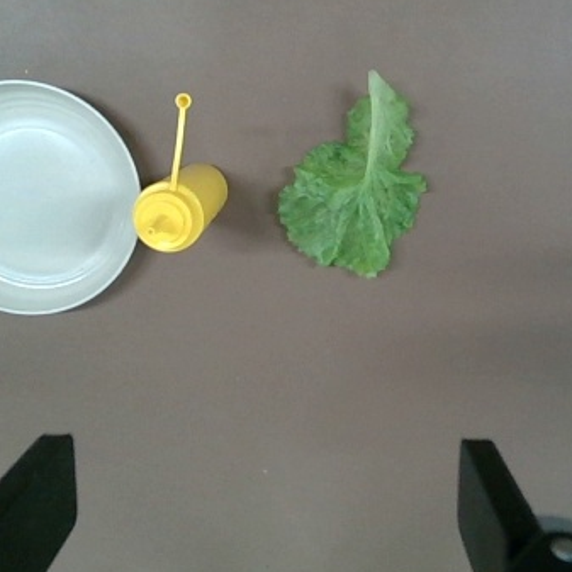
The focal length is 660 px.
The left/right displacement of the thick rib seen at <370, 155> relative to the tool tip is 59 millimeters to the right.
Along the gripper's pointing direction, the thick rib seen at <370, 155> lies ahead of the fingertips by 387 millimeters.
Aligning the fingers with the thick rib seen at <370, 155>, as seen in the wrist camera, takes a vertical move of 64 millimeters up.
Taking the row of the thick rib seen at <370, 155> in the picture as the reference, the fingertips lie below it.
